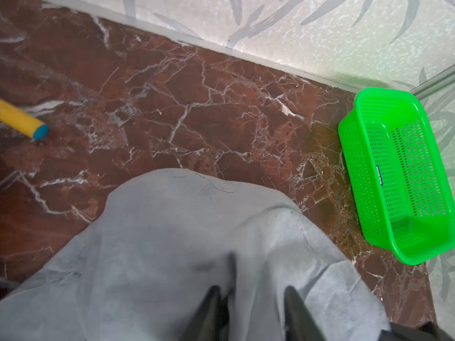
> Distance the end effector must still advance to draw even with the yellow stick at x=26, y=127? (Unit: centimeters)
22.5
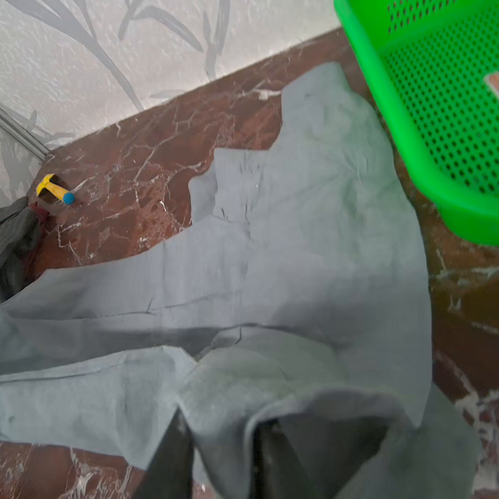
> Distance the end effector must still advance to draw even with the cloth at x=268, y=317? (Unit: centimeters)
15.8
